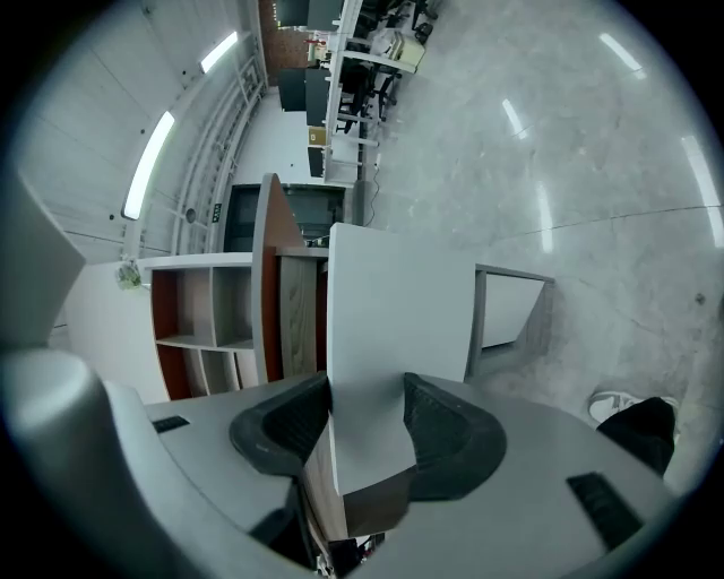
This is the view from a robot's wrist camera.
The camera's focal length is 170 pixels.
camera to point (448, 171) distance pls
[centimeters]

81.5

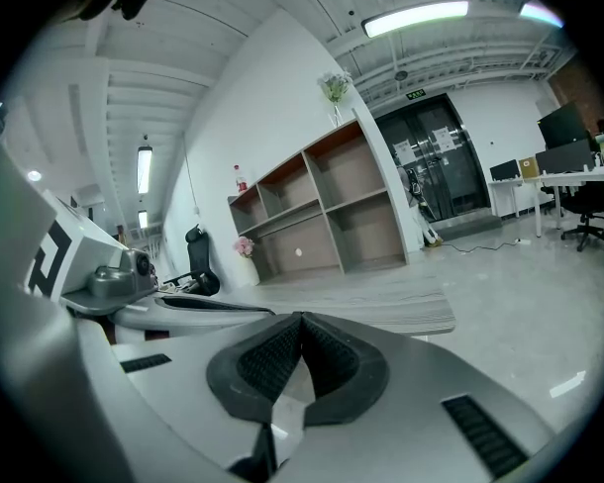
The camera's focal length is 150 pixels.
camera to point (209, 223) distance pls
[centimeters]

147.4

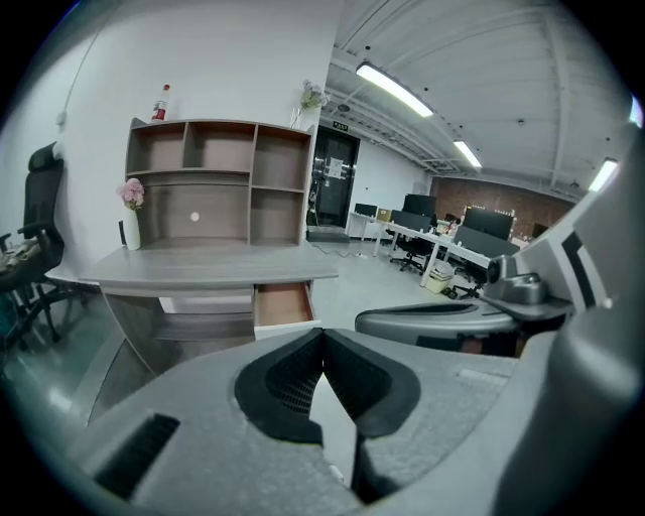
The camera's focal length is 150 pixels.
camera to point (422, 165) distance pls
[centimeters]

401.5

